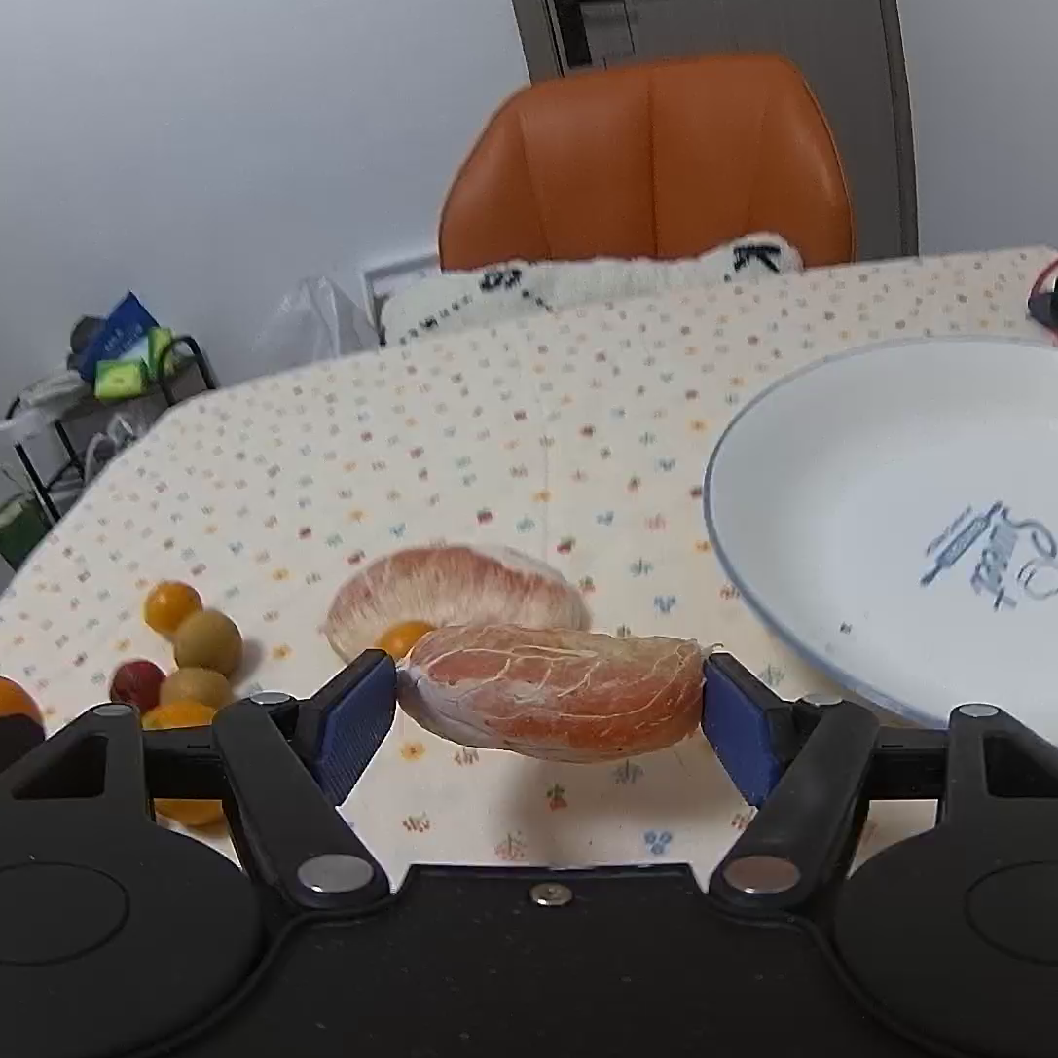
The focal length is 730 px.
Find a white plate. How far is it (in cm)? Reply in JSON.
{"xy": [1029, 530], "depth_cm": 21.2}
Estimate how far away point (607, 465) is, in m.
0.313
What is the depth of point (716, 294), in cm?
46.8
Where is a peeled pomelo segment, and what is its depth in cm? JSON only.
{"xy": [542, 693], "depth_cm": 12.4}
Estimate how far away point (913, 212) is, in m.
1.555
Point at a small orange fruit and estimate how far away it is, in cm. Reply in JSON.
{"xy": [169, 601], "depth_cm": 26.5}
